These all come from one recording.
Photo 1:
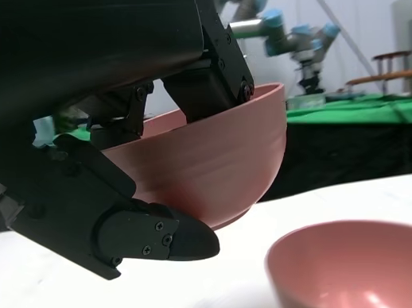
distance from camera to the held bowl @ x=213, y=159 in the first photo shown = 5.1 in.
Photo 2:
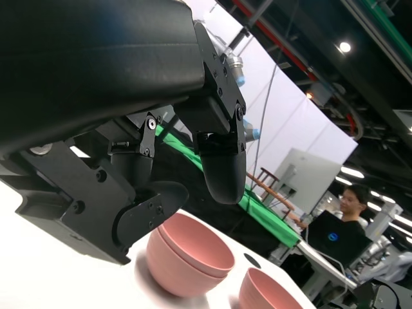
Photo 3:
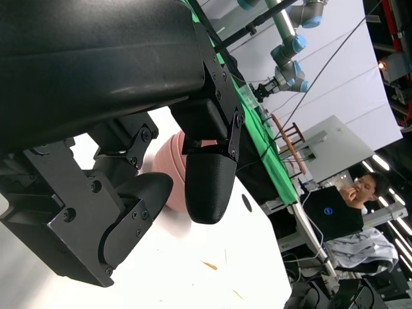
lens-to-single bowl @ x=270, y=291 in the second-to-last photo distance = 17.7 in.
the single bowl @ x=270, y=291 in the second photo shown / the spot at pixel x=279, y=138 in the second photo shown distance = 90.8 in.
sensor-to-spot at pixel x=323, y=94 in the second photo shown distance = 154.7 in.
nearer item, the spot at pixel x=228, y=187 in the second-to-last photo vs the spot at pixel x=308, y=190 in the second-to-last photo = The spot at pixel x=228, y=187 in the second-to-last photo.
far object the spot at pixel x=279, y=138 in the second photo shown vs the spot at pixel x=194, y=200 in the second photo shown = The spot at pixel x=279, y=138 in the second photo shown.
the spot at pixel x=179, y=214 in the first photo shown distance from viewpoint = 4.7 in.
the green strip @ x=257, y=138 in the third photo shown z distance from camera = 43.1 in.
